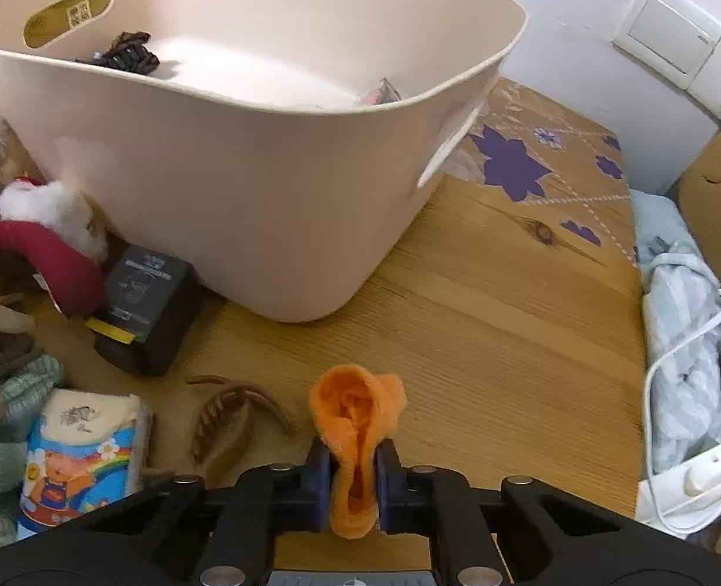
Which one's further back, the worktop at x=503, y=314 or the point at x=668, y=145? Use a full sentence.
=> Between the worktop at x=503, y=314 and the point at x=668, y=145, the more distant from the lens is the point at x=668, y=145.
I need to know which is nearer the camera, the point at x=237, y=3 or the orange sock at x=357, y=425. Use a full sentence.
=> Comparing the point at x=237, y=3 with the orange sock at x=357, y=425, the nearer to the camera is the orange sock at x=357, y=425.
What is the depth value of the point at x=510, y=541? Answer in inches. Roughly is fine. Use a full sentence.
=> The photo places the point at x=510, y=541 at a depth of 3 in.
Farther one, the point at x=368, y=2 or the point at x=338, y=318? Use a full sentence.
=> Of the point at x=368, y=2 and the point at x=338, y=318, the one with the larger depth is the point at x=368, y=2.
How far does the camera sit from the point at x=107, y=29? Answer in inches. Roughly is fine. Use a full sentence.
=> By my estimate, the point at x=107, y=29 is 10 in from the camera.
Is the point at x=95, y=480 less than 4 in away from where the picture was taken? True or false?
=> False.
